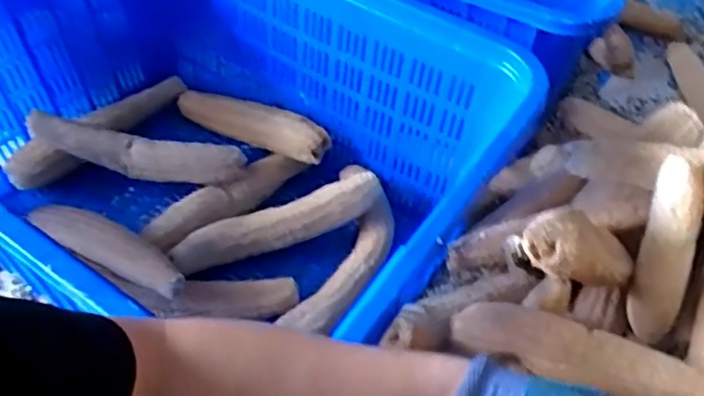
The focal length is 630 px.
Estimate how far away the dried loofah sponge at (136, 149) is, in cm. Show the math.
Endpoints: (28, 132), (242, 172)
Actual size ≈ 36.2 cm
Apparent size = √((242 − 28)² + (172 − 132)²) = 218 px
Distance from the camera = focal length × actual size / apparent size = 630 × 36.2 / 218 = 104.6 cm
